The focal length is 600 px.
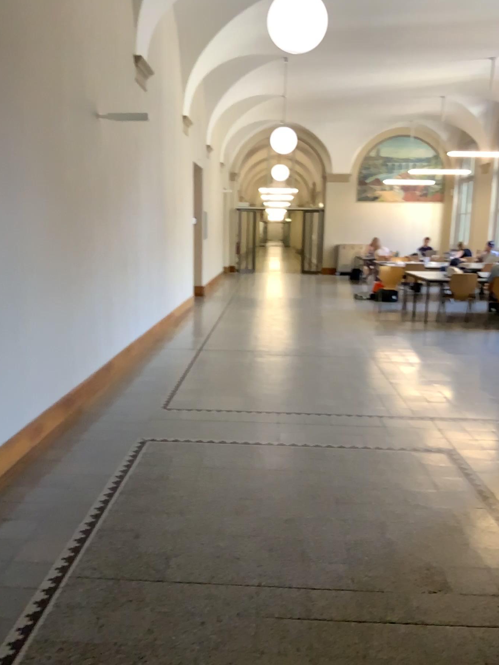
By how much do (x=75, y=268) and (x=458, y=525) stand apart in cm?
320

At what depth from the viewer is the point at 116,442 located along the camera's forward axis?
13.2 ft

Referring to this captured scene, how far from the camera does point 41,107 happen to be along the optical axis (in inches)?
151

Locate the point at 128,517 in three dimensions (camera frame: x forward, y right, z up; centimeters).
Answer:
(301, -61, -94)

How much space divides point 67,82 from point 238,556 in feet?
11.4

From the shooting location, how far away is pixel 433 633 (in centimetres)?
221

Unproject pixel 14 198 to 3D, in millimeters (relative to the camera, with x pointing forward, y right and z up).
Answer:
(3437, -1358, 773)

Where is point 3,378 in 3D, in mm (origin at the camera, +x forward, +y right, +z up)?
(3343, -1383, -261)

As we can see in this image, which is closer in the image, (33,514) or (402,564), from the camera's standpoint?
(402,564)

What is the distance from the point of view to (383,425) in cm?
450

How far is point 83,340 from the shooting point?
483 cm

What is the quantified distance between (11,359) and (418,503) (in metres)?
2.44

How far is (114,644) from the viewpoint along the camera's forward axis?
211cm

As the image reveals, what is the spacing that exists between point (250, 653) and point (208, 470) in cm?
159

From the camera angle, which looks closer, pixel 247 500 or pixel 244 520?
pixel 244 520

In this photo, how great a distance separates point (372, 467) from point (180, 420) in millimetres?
1520

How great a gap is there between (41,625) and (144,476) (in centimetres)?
135

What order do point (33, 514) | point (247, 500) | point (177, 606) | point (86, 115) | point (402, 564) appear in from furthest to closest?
point (86, 115)
point (247, 500)
point (33, 514)
point (402, 564)
point (177, 606)

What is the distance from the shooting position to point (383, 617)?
90.6 inches

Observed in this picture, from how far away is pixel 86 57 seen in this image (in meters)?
4.73

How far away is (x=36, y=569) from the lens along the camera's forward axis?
254 centimetres

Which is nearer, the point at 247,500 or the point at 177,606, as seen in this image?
the point at 177,606

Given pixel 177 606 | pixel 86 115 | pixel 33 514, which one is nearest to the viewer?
pixel 177 606
